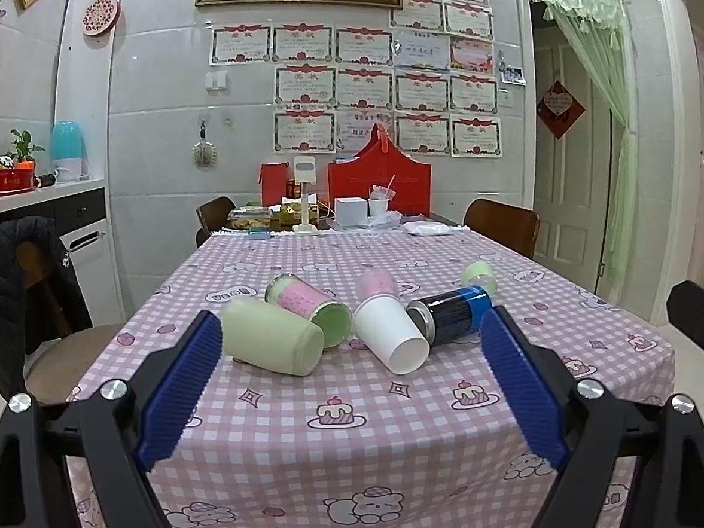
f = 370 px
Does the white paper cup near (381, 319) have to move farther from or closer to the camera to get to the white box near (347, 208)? farther
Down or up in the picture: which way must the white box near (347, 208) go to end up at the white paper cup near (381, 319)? down
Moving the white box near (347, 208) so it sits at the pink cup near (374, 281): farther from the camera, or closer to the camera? closer
